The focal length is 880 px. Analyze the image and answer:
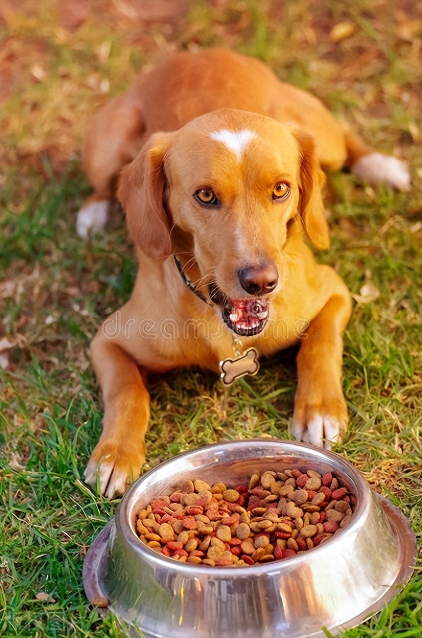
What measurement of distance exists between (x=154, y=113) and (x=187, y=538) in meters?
2.43

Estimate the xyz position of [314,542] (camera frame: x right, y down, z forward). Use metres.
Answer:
(0.33, 0.71, 2.77)

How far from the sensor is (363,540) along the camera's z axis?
2.66 meters

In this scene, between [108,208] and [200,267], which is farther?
[108,208]

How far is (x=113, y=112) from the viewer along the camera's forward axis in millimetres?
4953

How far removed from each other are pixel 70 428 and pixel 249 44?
3785 millimetres

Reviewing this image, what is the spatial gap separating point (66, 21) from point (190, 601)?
5.38m

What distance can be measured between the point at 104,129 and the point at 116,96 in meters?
0.48

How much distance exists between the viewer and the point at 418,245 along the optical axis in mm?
4707

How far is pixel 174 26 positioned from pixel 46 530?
180 inches

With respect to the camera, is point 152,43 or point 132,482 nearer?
point 132,482

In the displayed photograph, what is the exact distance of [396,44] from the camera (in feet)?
20.5

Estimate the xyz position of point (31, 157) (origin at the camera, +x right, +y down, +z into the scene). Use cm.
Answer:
(-118, -107, 579)

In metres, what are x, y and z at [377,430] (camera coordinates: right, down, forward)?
(0.68, 0.46, 3.58)

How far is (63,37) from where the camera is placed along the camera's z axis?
664cm

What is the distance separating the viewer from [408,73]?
19.7ft

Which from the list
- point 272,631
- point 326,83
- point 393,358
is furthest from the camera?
point 326,83

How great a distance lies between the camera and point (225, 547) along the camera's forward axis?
280 cm

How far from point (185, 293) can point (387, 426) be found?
1.00 metres

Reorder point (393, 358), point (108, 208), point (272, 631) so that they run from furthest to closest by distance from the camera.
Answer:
1. point (108, 208)
2. point (393, 358)
3. point (272, 631)

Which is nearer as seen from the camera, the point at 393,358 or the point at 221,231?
the point at 221,231

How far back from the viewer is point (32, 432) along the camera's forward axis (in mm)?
3768

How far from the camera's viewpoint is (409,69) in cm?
604
